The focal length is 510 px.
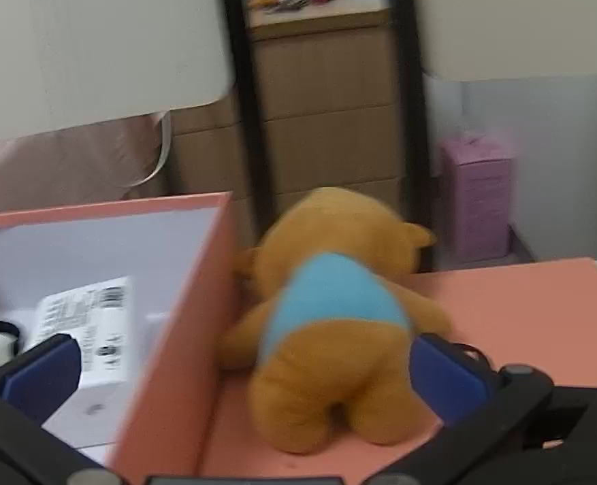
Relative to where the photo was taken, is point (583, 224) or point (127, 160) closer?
point (583, 224)

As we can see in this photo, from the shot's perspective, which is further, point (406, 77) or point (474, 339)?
point (406, 77)

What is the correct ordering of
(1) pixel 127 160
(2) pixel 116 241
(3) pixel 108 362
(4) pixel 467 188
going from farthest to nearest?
(4) pixel 467 188 > (1) pixel 127 160 > (2) pixel 116 241 > (3) pixel 108 362

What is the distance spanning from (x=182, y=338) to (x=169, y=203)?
168mm

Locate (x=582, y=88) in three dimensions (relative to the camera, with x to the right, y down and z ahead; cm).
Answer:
(45.8, -23.7, 69.3)

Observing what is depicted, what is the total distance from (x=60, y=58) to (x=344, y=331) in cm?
33.5

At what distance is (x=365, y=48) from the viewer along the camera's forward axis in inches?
32.13

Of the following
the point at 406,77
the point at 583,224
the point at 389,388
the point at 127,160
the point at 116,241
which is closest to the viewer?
the point at 389,388

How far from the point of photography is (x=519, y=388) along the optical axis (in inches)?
3.29

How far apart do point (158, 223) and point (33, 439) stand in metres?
0.358

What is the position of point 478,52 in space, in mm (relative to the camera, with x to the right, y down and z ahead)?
(147, -150, 371)

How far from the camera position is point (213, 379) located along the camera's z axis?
309mm

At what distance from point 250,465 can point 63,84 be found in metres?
0.346

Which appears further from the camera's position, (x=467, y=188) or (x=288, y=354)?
(x=467, y=188)

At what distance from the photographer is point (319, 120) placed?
34.65 inches

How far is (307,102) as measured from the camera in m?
0.862

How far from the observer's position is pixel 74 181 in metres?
0.704

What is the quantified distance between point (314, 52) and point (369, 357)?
0.683 metres

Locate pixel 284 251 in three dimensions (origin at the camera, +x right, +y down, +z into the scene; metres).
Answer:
(-0.009, 0.006, 0.346)

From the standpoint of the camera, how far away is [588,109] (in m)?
0.687

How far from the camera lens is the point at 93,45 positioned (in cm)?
38.3

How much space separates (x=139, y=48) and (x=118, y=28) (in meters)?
0.025

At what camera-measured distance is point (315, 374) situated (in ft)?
0.810
